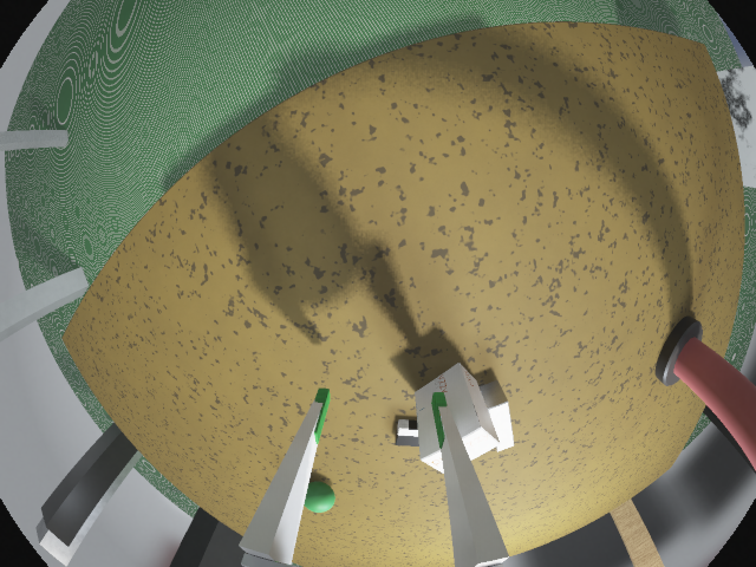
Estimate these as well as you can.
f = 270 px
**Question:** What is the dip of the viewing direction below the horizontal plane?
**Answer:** 72°.

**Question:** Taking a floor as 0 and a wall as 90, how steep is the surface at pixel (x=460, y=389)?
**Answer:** 90°.

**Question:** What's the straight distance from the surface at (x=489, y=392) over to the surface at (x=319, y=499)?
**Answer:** 0.214 m.

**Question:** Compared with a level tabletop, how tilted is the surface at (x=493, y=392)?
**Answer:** 90°.

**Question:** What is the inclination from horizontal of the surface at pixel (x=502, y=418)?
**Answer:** 0°.

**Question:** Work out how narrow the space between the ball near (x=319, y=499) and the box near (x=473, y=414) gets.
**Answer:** 0.164 m.

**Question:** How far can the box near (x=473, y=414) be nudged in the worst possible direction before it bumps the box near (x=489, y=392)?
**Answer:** 0.007 m.

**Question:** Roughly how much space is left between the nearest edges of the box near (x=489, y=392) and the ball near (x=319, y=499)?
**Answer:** 0.185 m.

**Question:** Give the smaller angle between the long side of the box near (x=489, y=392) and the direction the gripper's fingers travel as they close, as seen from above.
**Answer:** 66°.

